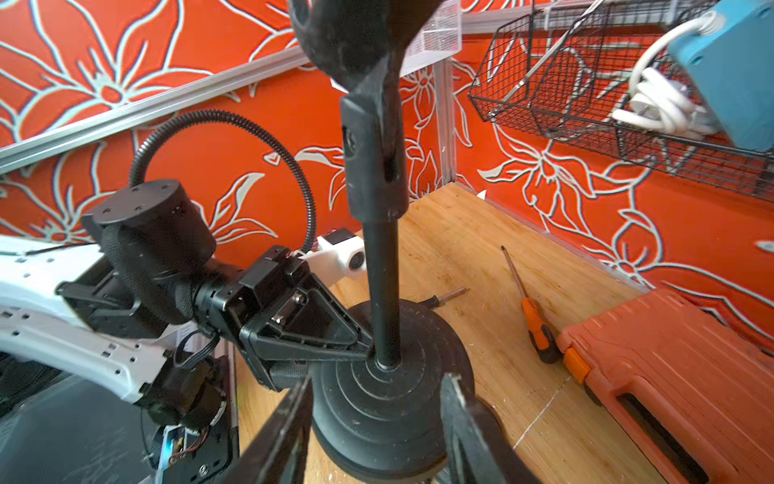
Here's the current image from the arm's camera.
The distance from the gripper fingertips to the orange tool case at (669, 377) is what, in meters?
The orange tool case at (669, 377) is located 0.45 meters from the end effector's fingertips.

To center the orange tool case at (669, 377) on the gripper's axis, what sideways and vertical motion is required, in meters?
The sideways and vertical offset from the gripper's axis to the orange tool case at (669, 377) is 0.36 meters right and 0.21 meters down.

